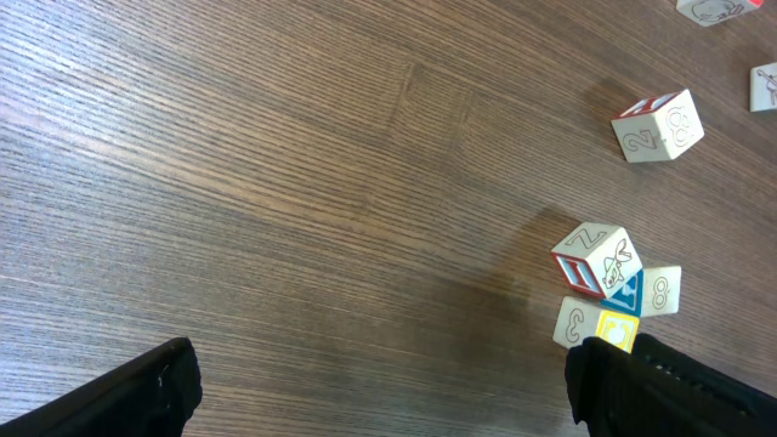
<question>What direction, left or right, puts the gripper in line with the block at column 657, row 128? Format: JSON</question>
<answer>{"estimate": "right"}</answer>
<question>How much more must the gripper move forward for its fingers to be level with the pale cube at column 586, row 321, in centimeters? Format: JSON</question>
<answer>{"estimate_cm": 10.1}</answer>
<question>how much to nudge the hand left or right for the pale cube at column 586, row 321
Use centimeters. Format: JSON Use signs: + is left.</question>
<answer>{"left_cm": -11.0}</answer>
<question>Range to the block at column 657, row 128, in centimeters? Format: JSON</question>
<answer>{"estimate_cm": 21.7}</answer>
